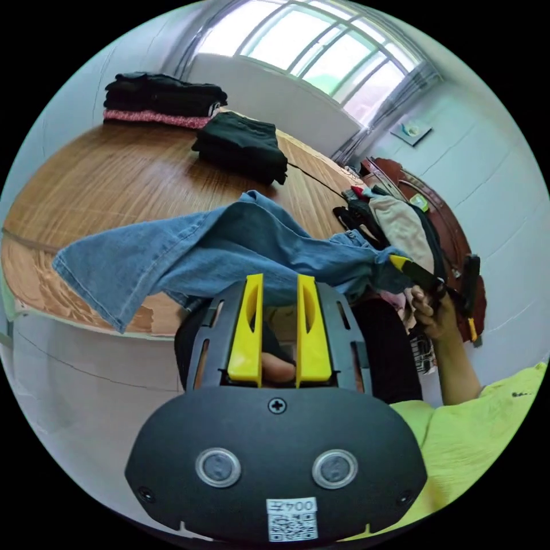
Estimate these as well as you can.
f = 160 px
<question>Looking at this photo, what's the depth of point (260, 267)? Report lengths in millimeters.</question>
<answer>About 317 mm from the camera.</answer>
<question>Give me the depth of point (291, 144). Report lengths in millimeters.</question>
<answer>Maybe 1261 mm.</answer>
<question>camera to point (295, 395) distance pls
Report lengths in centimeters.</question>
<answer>Somewhere near 4.9 cm.</answer>
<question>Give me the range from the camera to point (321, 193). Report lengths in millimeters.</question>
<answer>Estimated at 893 mm.</answer>
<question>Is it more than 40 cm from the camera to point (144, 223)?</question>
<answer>No</answer>
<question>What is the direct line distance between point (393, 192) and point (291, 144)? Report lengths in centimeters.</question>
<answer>Roughly 151.9 cm in a straight line.</answer>
